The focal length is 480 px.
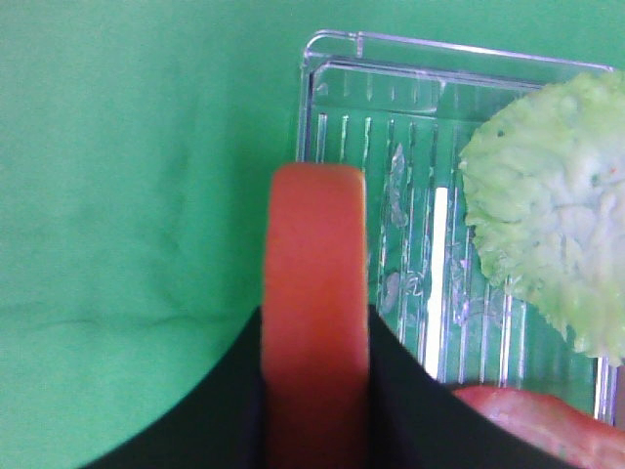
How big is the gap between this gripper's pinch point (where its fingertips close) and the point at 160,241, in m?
0.109

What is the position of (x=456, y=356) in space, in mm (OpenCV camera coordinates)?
(71, 70, 236)

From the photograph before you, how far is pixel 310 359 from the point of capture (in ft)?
0.288

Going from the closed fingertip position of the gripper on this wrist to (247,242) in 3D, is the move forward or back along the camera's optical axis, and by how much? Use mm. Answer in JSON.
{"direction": "forward", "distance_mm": 93}

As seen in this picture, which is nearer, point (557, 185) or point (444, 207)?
point (557, 185)

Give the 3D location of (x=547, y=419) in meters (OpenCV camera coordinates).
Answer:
(0.105, 0.091, 0.215)

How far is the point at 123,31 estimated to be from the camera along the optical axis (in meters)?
0.202

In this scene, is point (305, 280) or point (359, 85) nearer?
point (305, 280)

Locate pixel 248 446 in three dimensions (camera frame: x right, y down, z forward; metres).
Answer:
(-0.008, 0.031, 0.066)

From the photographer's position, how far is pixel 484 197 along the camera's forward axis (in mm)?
228

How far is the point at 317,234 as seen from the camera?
0.094m

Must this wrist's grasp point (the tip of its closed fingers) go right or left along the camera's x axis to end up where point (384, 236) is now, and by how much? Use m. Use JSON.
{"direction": "right", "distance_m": 0.035}

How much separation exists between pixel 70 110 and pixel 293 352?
16.0cm

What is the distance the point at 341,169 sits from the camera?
0.339 ft

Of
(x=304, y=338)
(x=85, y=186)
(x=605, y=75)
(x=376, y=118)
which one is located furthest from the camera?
(x=376, y=118)

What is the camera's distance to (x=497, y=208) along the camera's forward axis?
22.7 centimetres

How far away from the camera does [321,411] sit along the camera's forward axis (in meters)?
0.086

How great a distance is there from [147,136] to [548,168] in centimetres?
17.0

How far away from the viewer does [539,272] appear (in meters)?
0.222

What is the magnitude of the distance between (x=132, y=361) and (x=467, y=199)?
16.9cm

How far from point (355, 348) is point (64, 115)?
0.167 m

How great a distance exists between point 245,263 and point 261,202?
2.8 centimetres

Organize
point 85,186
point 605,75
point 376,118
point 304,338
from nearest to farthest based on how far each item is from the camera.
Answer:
point 304,338
point 605,75
point 85,186
point 376,118

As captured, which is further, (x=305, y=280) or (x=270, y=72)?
(x=270, y=72)

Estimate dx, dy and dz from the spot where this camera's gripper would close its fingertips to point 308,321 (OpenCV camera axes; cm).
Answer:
(0.0, -1.2, -3.2)

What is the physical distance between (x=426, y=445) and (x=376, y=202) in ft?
0.546

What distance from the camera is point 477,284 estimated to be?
237 millimetres
